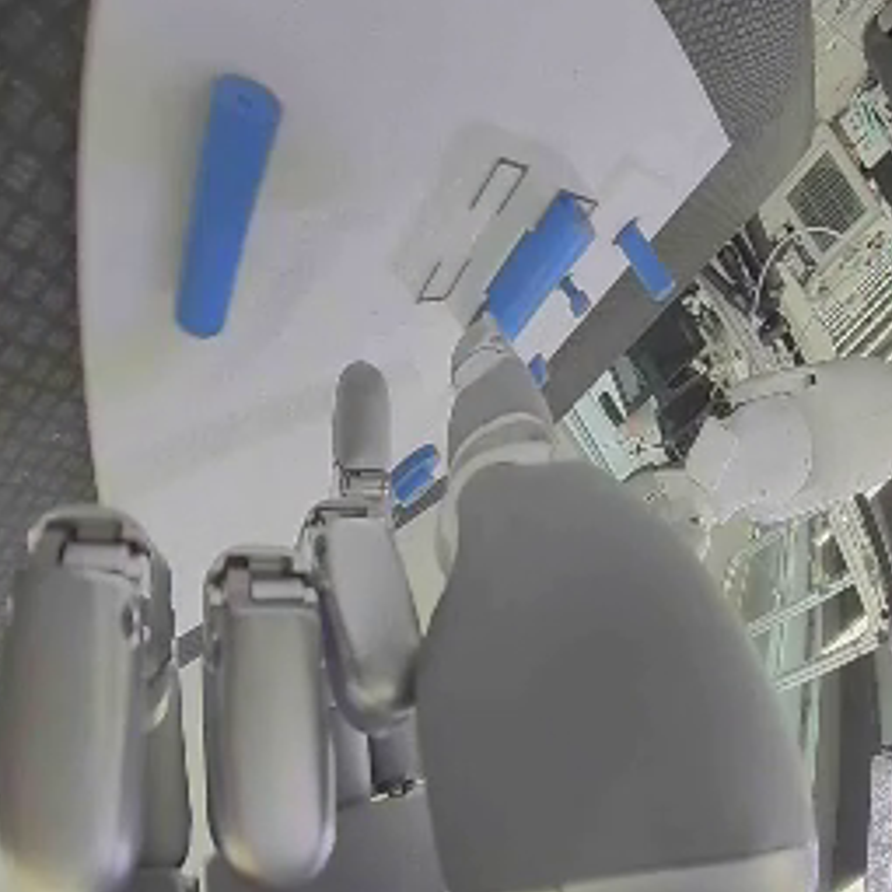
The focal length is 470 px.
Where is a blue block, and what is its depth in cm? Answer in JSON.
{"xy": [243, 120], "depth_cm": 7.0}
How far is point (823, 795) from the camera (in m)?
1.913
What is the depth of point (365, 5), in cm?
7.7
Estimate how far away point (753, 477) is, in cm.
36.1
